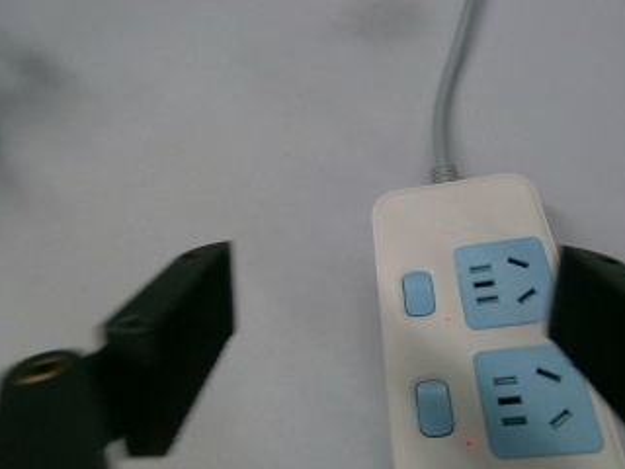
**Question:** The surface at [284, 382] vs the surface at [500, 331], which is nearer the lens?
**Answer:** The surface at [500, 331], it seems.

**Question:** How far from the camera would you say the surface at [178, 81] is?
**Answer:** 12.5 inches, roughly.

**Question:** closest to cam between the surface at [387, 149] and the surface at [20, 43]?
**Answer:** That would be the surface at [387, 149].

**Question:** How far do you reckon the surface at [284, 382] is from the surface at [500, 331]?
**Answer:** My estimate is 3.8 inches.

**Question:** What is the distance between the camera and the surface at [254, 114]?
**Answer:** The camera is 10.9 inches from the surface at [254, 114].

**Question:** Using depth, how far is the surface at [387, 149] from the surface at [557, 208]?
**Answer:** Best guess: 3.6 inches.

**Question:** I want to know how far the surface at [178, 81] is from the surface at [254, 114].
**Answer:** ~3.1 inches

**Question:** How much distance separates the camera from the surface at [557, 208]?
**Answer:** I'd estimate 7.5 inches.

